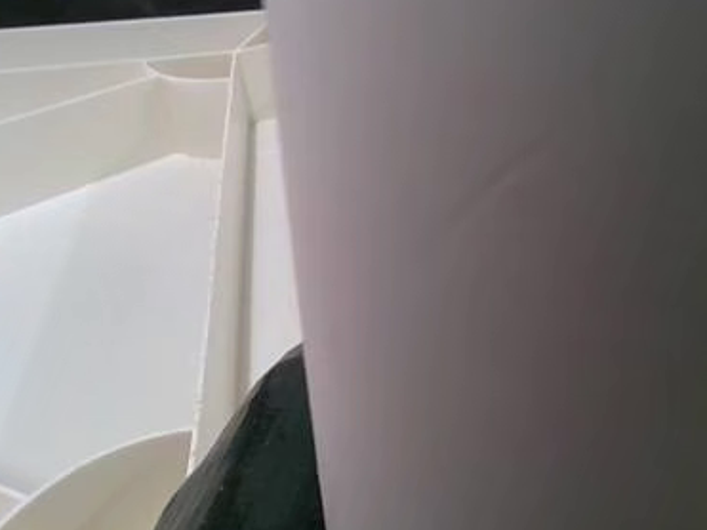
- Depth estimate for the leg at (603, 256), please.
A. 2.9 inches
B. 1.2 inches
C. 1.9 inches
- C. 1.9 inches
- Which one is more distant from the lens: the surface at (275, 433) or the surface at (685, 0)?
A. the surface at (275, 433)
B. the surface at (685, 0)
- A. the surface at (275, 433)
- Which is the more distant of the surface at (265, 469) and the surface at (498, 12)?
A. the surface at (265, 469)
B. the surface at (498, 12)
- A. the surface at (265, 469)
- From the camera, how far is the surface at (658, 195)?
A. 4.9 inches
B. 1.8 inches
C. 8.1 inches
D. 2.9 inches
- B. 1.8 inches
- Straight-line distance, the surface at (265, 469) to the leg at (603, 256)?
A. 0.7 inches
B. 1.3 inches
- B. 1.3 inches
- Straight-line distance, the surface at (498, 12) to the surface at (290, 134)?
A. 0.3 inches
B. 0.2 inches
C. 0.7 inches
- C. 0.7 inches
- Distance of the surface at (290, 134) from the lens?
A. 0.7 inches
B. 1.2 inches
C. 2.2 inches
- C. 2.2 inches
